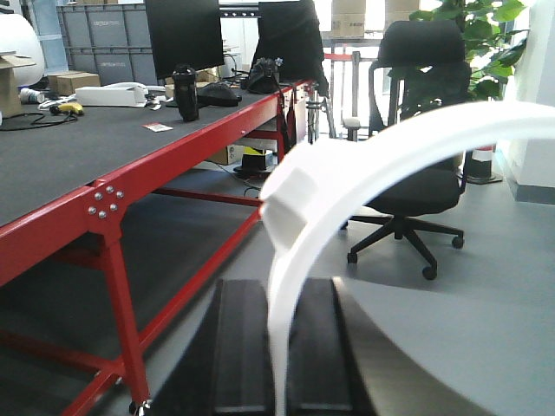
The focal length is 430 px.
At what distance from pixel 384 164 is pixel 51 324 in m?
1.991

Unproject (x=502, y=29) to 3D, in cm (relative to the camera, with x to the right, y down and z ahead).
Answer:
(164.2, -120.8, 316.3)

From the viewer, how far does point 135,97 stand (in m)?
1.970

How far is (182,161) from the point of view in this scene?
1408 mm

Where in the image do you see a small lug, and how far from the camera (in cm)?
[295, 192], 9.6 cm

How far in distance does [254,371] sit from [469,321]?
6.047 ft

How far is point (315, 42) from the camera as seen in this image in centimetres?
236.2

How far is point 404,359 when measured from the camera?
79mm

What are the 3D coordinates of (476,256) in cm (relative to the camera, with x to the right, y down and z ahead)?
(96.7, 30.9, 210.5)

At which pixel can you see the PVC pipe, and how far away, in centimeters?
[373,152], 9.0 centimeters

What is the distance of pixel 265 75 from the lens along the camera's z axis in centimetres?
213.8

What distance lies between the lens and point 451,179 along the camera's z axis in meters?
1.976

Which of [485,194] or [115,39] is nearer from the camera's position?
[115,39]

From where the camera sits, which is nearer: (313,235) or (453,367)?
(313,235)

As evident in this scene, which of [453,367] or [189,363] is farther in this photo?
[453,367]

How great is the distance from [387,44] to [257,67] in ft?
2.129

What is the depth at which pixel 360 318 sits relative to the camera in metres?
0.093

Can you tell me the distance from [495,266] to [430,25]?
118.3cm

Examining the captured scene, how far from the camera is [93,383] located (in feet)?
4.333
